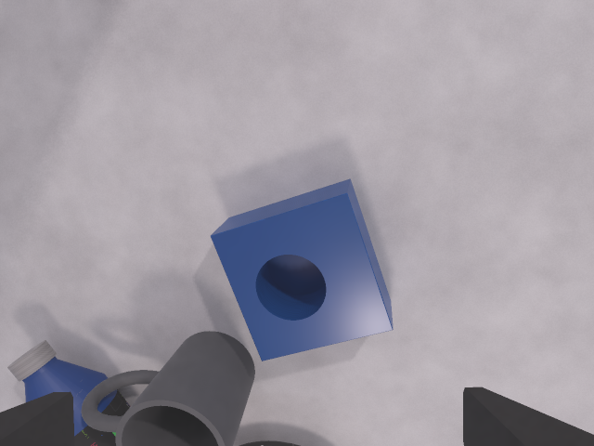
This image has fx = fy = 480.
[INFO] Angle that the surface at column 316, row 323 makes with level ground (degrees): 0
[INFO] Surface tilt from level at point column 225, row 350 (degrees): 88
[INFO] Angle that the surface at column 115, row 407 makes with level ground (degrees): 87
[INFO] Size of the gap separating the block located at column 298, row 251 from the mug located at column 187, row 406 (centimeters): 2.6
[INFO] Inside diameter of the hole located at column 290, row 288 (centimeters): 4.4
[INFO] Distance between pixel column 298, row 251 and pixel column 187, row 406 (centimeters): 11.0
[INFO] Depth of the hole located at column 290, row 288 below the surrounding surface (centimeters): 3.8
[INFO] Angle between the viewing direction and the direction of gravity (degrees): 19
